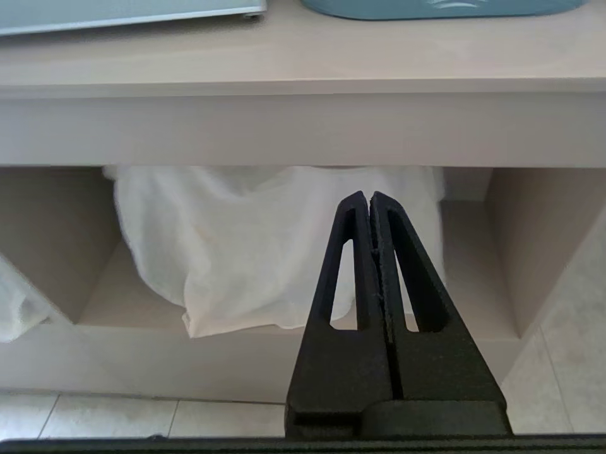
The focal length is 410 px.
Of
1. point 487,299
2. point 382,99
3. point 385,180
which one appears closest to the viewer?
point 382,99

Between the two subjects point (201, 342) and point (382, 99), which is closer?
point (382, 99)

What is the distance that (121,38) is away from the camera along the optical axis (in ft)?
1.417

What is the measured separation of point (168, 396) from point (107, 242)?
0.441m

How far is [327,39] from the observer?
0.399 metres

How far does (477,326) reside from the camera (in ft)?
2.299

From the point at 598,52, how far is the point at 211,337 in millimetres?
713

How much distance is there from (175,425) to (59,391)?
1.093ft

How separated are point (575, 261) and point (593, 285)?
815mm

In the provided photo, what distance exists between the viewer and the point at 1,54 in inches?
16.89

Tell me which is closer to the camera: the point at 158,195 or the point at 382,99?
the point at 382,99

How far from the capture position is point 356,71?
0.351 metres

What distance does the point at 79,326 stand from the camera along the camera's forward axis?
801 millimetres

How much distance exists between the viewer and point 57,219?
75.0 cm

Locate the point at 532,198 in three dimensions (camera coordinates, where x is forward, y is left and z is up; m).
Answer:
(0.628, -0.371, 0.047)

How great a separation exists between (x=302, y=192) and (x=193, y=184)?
6.42 inches

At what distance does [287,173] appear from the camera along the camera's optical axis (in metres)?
0.577

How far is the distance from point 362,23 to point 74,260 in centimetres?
67.2

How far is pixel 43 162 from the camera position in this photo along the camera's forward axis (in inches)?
18.44

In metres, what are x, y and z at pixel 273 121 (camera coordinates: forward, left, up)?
(0.392, 0.028, 0.101)

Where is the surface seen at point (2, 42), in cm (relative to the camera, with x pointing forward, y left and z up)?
(44.7, 31.1, 19.2)

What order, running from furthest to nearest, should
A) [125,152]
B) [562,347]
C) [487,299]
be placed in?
[562,347]
[487,299]
[125,152]

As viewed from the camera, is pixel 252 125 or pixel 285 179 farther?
pixel 285 179
